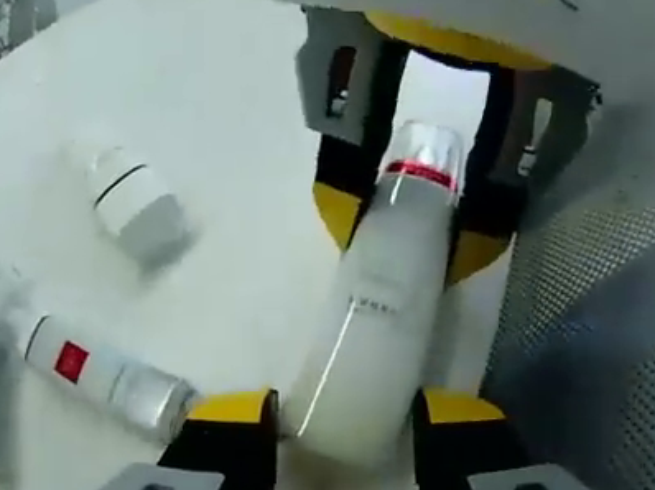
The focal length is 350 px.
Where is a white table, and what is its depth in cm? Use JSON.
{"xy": [226, 86], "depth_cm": 27.4}
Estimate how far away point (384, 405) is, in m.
0.097
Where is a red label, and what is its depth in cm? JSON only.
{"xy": [71, 360], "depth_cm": 9.8}
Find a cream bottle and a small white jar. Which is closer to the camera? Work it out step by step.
Cream bottle: at (374, 316), depth: about 11.1 cm
Small white jar: at (139, 204), depth: about 14.7 cm
Comparison: 11.1 < 14.7
Closer to the camera: cream bottle
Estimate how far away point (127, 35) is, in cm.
39.8
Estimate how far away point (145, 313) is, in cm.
14.5
